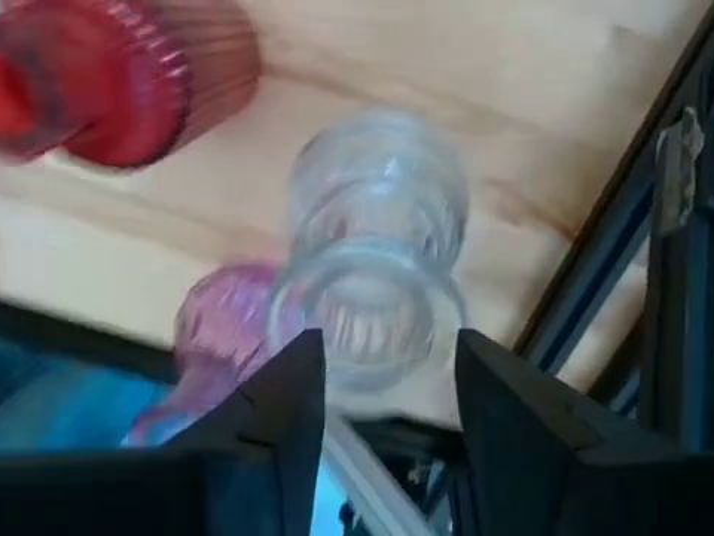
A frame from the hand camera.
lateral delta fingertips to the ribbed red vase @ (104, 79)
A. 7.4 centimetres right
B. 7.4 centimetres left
B.
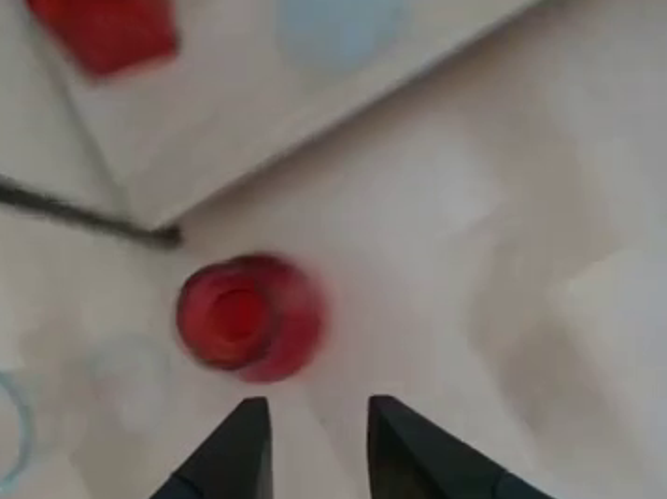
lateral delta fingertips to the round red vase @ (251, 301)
1.2 centimetres left
